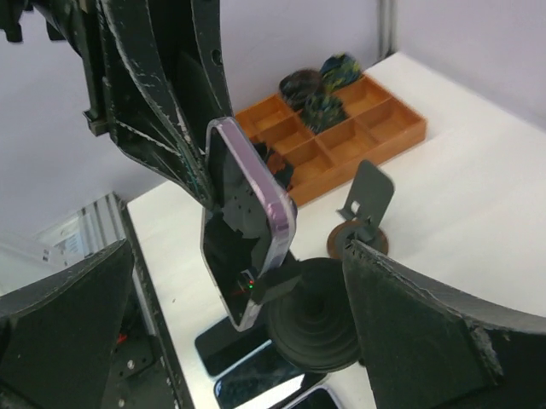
Between the phone near (248,196) and the surface at (176,230), the one more in the foreground is the phone near (248,196).
As the crow flies, the surface at (150,250) to the phone near (248,196) is 56.2 cm.
From the lens, the surface at (302,113) is about 72.2 cm away.
The surface at (230,135) sits 17.5 cm from the camera.
Of the surface at (357,196) and the surface at (150,250), the camera is farther from the surface at (150,250).
From the viewpoint of this photo, the surface at (282,112) is 78.9 cm away.
The z-distance from the camera to the surface at (541,129) is 65.4 cm.
